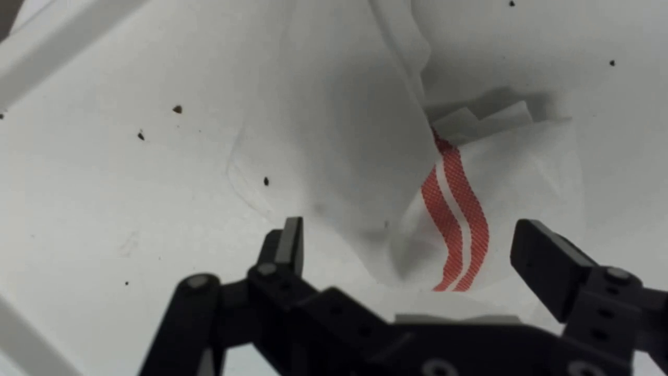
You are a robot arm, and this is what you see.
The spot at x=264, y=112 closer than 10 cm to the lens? No.
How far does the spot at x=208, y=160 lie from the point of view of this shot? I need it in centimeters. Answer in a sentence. The distance between the camera and the spot at x=208, y=160 comes out to 24.6 cm.
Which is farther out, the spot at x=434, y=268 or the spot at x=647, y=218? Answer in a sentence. Comparing how far the spot at x=434, y=268 and the spot at x=647, y=218 are from the camera, the farther is the spot at x=647, y=218.
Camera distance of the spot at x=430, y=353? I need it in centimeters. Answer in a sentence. The estimated depth of the spot at x=430, y=353 from the camera is 7.7 cm.
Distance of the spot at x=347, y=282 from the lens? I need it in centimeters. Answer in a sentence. The photo places the spot at x=347, y=282 at a depth of 27.4 cm.
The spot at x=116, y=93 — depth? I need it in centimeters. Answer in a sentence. The distance between the camera and the spot at x=116, y=93 comes out to 23.2 cm.
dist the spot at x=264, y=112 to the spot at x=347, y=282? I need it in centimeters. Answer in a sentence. The estimated distance from the spot at x=347, y=282 to the spot at x=264, y=112 is 13.1 cm.
